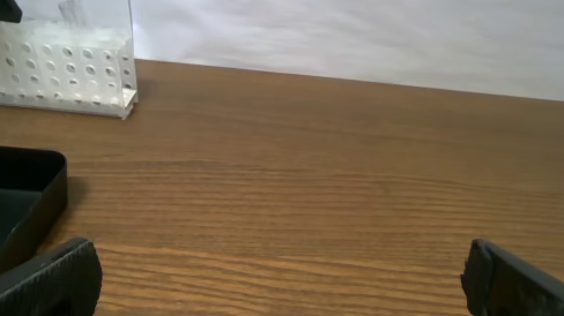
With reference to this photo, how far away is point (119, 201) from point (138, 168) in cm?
5.0

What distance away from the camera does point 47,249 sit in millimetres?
293

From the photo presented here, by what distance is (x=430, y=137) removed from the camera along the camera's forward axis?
499 mm

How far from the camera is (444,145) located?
0.486 metres

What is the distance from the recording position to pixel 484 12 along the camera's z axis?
1.823ft

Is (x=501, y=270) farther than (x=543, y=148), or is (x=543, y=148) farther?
(x=543, y=148)

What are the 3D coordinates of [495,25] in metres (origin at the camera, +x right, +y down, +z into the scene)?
(0.324, -0.201, 0.567)

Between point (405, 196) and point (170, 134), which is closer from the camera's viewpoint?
point (405, 196)

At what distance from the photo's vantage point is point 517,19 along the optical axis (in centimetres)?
56.0

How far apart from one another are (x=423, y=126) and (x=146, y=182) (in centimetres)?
36.9

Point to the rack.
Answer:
[45,73]

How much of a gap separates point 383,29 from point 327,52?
0.091 m

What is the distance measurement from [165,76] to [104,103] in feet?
0.447

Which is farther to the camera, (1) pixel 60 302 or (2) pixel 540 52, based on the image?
(2) pixel 540 52

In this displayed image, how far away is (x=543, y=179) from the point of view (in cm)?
44.7

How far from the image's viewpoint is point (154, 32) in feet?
1.921

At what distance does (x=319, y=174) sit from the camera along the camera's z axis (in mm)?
408

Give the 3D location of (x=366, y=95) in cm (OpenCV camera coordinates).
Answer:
(13.2, -9.8, 58.5)
